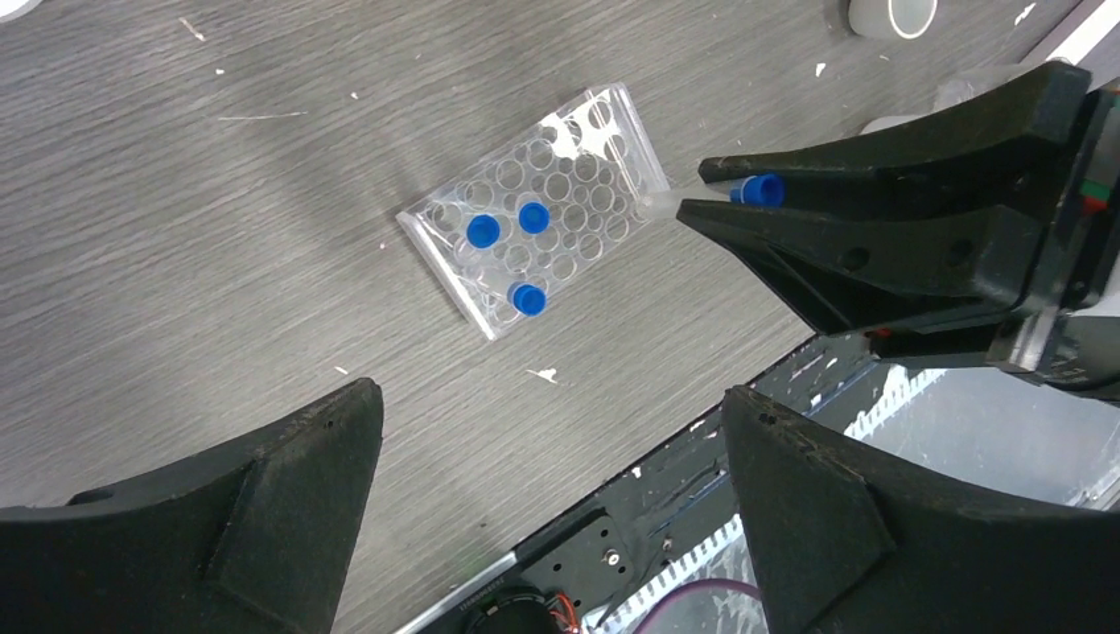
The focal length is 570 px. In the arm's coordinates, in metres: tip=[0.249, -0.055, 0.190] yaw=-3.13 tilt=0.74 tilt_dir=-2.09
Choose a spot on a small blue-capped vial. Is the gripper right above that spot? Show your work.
Small blue-capped vial: pixel (534, 211)
Spot straight below the gripper: (415, 280)
Offset right in the picture ≈ 0.035 m
Offset up in the picture ≈ 0.039 m
Picture right, in the arm's axes = (cos(yaw), sin(yaw)) = (cos(-3.13), sin(-3.13)) = (-1.000, -0.012)
Picture up, in the arm's axes = (-sin(yaw), cos(yaw)) = (0.012, -1.000)
Move = offset right * picture right + offset up * picture up = 0.035 * (-1.000, -0.012) + 0.039 * (0.012, -1.000) = (-0.035, -0.039) m
Goal = tip + move = (0.249, -0.055) + (-0.035, -0.039) = (0.214, -0.094) m
Length of the move = sqrt((-0.035)^2 + (-0.039)^2) = 0.052 m
Lined up (within 0.02 m)? 0.052 >= 0.02, so no
